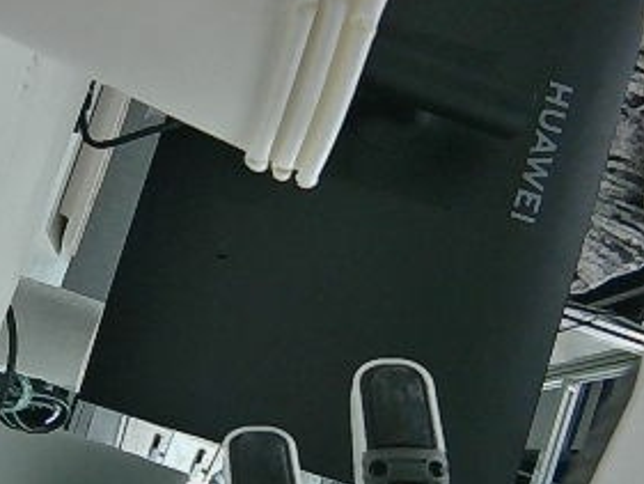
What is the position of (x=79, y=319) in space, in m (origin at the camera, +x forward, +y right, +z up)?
(0.860, -0.199, -0.063)

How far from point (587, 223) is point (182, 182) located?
0.290 m

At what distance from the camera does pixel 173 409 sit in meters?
0.749

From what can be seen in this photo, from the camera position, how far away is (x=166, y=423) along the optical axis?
2.452 ft

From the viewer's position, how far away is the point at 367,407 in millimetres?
215

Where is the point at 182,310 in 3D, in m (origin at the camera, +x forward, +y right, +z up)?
(0.761, -0.100, -0.049)

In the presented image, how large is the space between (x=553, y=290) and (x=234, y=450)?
0.578m

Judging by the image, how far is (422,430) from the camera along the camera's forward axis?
216mm

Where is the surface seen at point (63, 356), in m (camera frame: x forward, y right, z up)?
(0.847, -0.210, -0.092)

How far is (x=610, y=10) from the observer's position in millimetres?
826

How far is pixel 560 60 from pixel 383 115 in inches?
5.24

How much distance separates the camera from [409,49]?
0.728m

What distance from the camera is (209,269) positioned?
0.766 meters

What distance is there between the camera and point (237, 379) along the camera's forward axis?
2.467 ft

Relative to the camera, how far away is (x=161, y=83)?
0.229m

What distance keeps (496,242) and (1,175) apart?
1.390 feet

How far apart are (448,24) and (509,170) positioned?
11.8cm
